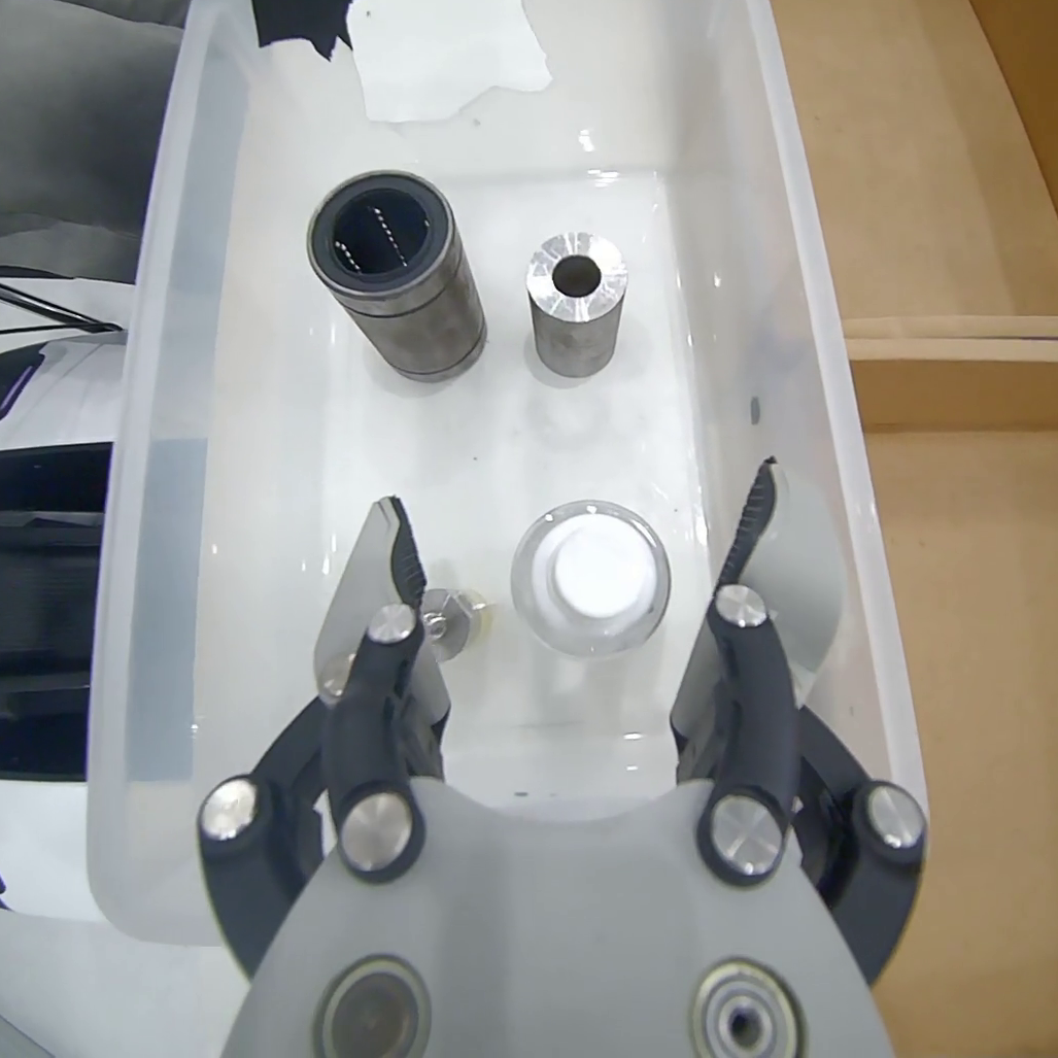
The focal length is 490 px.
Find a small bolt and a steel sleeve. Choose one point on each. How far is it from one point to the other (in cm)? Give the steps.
Small bolt: at (452, 620), depth ≈ 16.9 cm
Steel sleeve: at (577, 305), depth ≈ 18.2 cm
Offset across the image ≈ 12.2 cm
Depth offset = 18.2 - 16.9 = 1.3 cm
Distance = √(offset across the image² + depth offset²) = √(12.2² + 1.3²) = 12.3 cm
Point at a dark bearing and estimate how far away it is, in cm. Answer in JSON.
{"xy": [394, 273], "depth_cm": 16.3}
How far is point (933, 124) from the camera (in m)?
0.259
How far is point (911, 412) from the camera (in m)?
0.205
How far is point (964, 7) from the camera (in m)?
0.277
